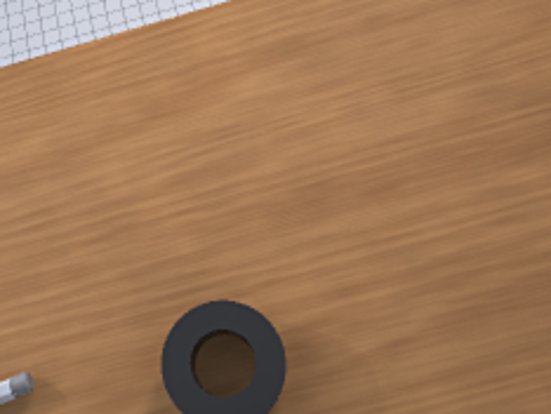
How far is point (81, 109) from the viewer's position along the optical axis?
0.35 meters

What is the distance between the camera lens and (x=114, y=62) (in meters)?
0.36

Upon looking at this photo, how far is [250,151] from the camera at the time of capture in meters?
0.34

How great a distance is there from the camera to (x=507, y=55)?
14.11 inches

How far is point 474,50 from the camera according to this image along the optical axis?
0.36m
